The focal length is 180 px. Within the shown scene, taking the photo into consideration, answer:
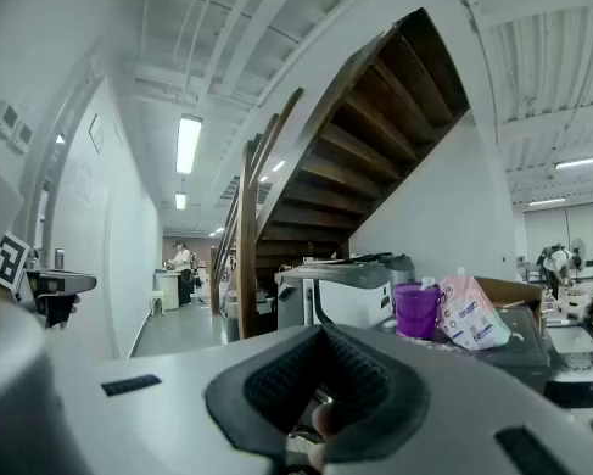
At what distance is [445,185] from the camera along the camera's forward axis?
1378mm

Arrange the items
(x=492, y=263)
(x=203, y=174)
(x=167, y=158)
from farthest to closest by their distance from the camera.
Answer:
(x=203, y=174)
(x=167, y=158)
(x=492, y=263)

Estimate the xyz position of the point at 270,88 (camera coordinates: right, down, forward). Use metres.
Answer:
(-0.225, -1.103, 1.143)

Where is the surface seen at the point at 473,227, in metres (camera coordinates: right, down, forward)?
(1.577, -0.093, 1.188)

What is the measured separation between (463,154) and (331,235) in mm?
1743

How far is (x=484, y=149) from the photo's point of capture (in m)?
1.06

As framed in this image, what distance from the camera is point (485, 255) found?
1099 mm

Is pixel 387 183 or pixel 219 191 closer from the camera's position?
pixel 387 183

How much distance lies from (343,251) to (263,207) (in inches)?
50.48

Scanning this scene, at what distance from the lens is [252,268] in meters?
1.74

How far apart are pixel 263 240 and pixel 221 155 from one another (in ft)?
5.12

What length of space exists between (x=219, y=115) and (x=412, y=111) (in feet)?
6.06

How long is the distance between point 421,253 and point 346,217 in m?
0.97

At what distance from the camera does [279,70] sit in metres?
1.16

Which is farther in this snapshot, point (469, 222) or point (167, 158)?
point (167, 158)

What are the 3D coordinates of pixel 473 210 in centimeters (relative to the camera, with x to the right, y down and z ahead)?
(158.6, -25.3, 118.7)

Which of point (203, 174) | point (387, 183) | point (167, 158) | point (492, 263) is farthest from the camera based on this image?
point (203, 174)

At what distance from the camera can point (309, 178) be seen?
4.762ft

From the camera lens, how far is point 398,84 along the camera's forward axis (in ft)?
3.05

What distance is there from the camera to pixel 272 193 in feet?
4.98

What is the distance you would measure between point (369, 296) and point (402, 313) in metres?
0.31

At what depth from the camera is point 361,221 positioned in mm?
2142

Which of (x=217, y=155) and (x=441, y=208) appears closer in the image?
(x=441, y=208)
